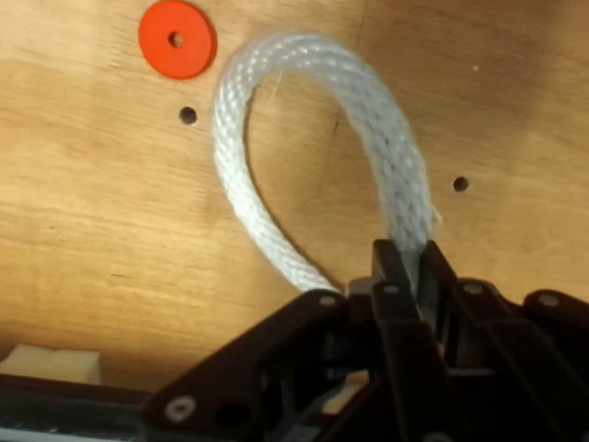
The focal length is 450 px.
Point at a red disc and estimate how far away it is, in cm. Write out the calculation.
Location: (175, 28)
Edge pixels: (138, 39), (215, 39)
Size in the image = 215 - 138 = 77 px
True size: about 3.8 cm
Depth = focal length * true size / size in the image = 450 * 3.8 / 77 = 22.2 cm
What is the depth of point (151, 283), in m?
0.286
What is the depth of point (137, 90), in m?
0.241
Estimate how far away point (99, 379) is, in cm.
30.6
